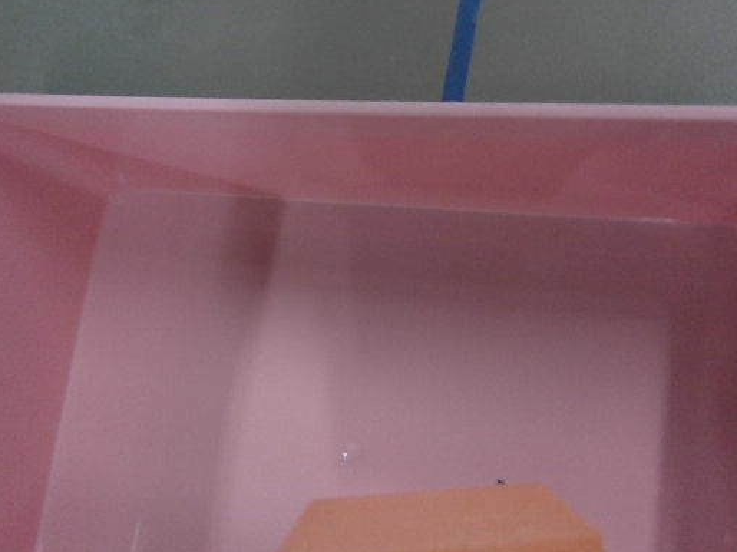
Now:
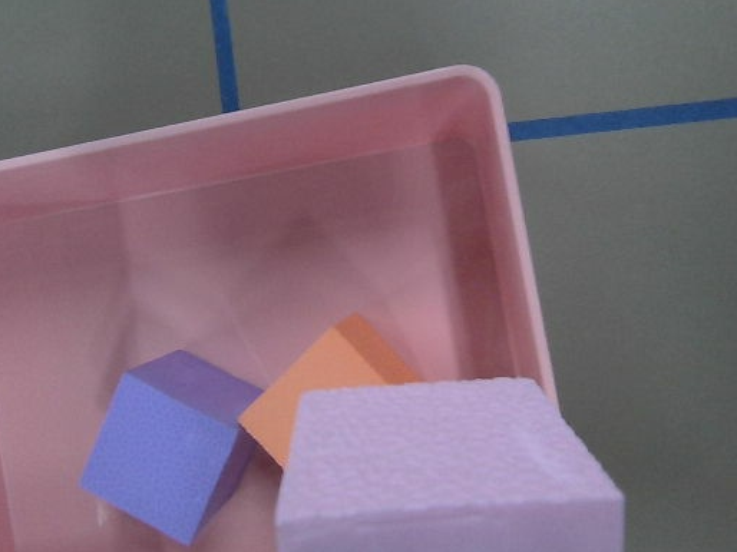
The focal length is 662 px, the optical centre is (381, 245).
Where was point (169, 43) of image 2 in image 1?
[398, 40]
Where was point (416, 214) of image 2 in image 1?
[652, 314]
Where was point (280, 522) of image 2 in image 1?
moved
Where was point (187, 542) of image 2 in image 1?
out of view
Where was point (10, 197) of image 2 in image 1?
[175, 153]
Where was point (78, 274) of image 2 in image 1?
[212, 269]
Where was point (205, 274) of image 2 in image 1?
[358, 312]
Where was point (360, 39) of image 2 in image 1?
[632, 83]
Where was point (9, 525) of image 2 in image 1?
[33, 540]
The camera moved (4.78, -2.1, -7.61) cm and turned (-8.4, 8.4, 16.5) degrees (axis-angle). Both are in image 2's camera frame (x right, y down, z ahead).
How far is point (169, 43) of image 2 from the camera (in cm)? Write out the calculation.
Same point in image 1: (398, 40)
Lens distortion: small
With the camera's turn undone = (398, 40) rotated by (8.4, -8.4, -16.5) degrees = (222, -56)
Parallax in y = -56 - 43 = -99 px
Pixels from centre = -56 - 245 = -301 px
Depth = (focal length * move down - pixels from centre * move ahead) / parallax = (662 * (-2.1) - (-301) * (-7.61)) / (-99) = (-1390.2 - 2290.61) / (-99) = -3680.81 / (-99) = 37.2 cm
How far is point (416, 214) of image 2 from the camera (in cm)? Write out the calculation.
Same point in image 1: (652, 314)
Lens distortion: small
With the camera's turn undone = (652, 314) rotated by (8.4, -8.4, -16.5) degrees = (541, 154)
Parallax in x = 541 - 416 = 125 px
Pixels from centre = 541 - 381 = 160 px
Depth = (focal length * move right - pixels from centre * move ahead) / parallax = (662 * 4.78 - 160 * (-7.61)) / 125 = (3164.36 - (-1217.6)) / 125 = 4381.96 / 125 = 35.1 cm
